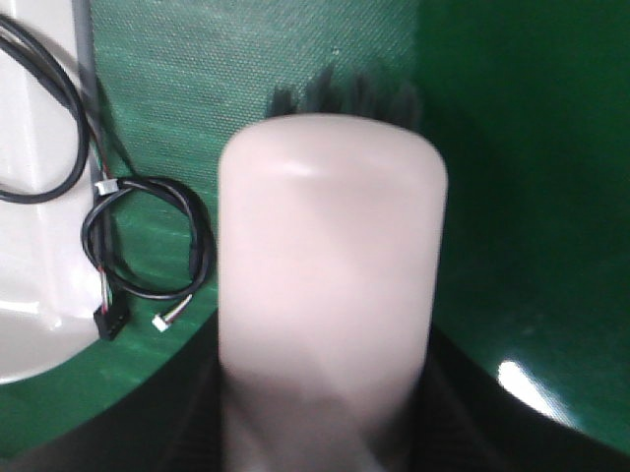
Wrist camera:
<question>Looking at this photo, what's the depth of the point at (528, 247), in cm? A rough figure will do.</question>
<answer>17 cm.</answer>
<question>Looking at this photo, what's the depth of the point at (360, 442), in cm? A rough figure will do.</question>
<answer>9 cm.</answer>
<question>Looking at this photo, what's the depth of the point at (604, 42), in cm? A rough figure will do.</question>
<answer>14 cm.</answer>
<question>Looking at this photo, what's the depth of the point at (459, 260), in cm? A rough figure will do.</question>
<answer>17 cm.</answer>
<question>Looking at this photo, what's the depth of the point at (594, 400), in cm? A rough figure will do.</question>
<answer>18 cm.</answer>
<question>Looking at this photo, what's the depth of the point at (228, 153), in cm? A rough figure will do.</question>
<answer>9 cm.</answer>
